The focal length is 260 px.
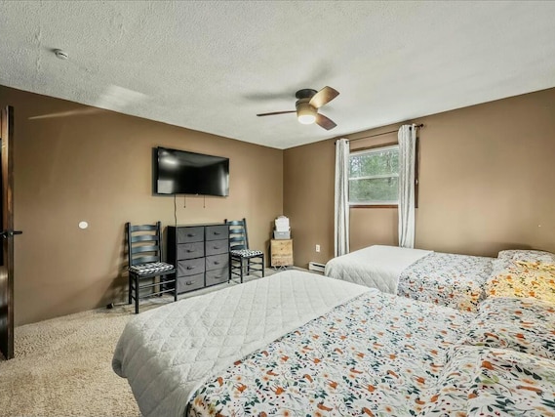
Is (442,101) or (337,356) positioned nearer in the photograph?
(337,356)

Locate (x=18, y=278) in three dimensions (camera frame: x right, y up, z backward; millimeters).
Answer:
(-2682, -728, -2780)

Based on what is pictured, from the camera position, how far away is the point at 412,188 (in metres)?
3.43

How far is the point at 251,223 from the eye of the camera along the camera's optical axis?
4865mm

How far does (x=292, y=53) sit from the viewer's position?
79.4 inches

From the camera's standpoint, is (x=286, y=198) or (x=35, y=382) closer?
(x=35, y=382)

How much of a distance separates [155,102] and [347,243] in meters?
3.37

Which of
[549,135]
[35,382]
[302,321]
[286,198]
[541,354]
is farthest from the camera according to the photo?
[286,198]

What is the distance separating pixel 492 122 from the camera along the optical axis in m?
2.88

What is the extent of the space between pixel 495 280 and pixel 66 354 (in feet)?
11.6

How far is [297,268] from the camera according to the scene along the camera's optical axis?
5.04 metres

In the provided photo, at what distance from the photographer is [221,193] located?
4363 mm

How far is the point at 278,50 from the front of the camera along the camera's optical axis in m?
1.99

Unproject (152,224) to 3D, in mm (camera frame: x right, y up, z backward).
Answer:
(-1741, -218, -3678)

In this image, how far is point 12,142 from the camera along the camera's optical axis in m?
2.16

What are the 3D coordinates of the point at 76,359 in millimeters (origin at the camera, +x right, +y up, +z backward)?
(-1628, -1230, -2161)

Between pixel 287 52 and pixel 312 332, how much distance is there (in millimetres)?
1980

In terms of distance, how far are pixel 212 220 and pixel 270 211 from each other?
1.28m

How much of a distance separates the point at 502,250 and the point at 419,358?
2.59 meters

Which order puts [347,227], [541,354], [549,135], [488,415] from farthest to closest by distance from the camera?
[347,227] > [549,135] > [541,354] > [488,415]

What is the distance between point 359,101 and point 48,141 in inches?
138

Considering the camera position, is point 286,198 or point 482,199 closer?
point 482,199

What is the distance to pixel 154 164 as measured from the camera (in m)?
3.70
